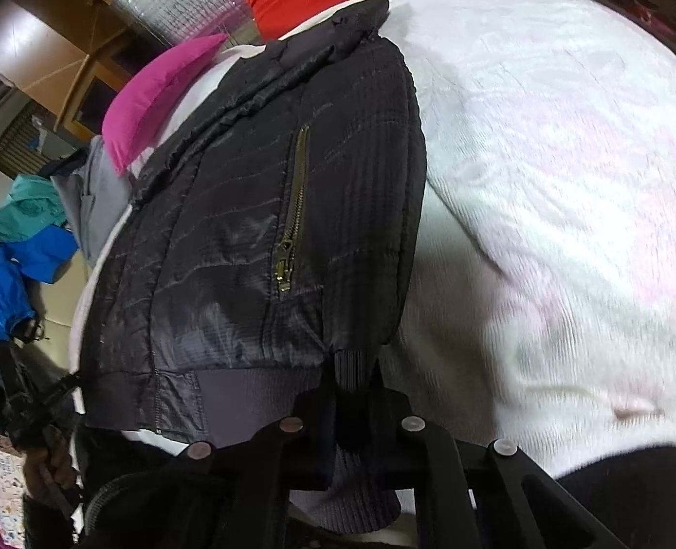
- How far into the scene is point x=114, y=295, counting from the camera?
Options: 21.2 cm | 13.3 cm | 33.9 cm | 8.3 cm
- 33.9 cm
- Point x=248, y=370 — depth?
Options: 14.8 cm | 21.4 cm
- 14.8 cm
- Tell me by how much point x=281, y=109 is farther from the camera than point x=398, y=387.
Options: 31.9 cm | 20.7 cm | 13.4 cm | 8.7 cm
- 13.4 cm
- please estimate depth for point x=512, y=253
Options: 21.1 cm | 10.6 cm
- 10.6 cm
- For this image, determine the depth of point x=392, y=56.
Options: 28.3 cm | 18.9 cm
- 18.9 cm
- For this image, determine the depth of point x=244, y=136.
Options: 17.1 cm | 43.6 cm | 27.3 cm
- 27.3 cm
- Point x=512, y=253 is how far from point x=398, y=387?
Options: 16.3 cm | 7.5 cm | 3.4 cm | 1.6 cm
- 7.5 cm
